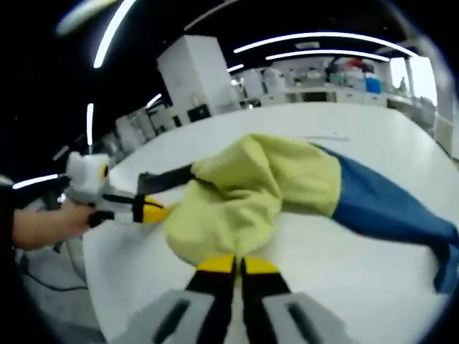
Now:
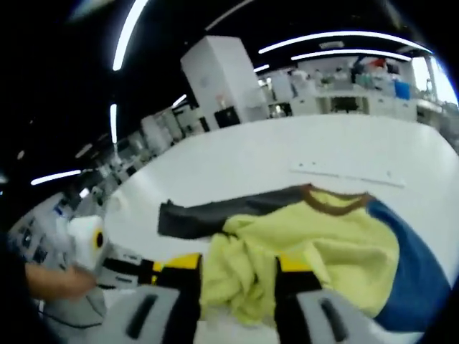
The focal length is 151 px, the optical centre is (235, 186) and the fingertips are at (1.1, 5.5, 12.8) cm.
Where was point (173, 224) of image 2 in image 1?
[150, 186]
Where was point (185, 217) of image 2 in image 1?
[160, 176]
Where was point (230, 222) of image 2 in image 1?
[196, 164]
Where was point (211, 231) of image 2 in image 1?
[181, 178]
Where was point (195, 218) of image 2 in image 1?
[169, 173]
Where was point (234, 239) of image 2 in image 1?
[199, 176]
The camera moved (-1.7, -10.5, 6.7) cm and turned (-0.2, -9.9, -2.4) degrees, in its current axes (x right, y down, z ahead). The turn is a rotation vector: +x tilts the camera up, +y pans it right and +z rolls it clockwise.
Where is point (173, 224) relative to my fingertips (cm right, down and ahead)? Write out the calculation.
Match in image 1: (150, 186)
Lens distortion: too large to triangulate
Depth by eye: about 33.4 cm
Right of the camera: about -14.9 cm
Down from the camera: about 9.3 cm
Offset = (right, down, depth) - fingertips = (-14.9, 9.3, 33.4) - (1.1, 5.5, 12.8) = (-16.0, 3.8, 20.6) cm
Would closing now pinch that exact spot? no
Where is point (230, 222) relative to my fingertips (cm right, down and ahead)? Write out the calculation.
Match in image 1: (196, 164)
Lens distortion: small
With the camera's turn undone = (196, 164) rotated by (0.2, 9.9, 2.4) degrees = (224, 163)
Disparity in y = 163 - 222 = -59 px
Pixels from centre = 163 - 186 = -23 px
Depth = (focal length * move down - pixels from centre * move ahead) / disparity = (151 * (-10.5) - (-23) * 6.7) / (-59) = (-1585.5 - (-154.1)) / (-59) = -1431.4 / (-59) = 24.3 cm
Right of the camera: about -0.8 cm
Down from the camera: about 6.0 cm
Offset = (right, down, depth) - fingertips = (-0.8, 6.0, 24.3) - (1.1, 5.5, 12.8) = (-1.9, 0.5, 11.5) cm
Would closing now pinch that exact spot? no
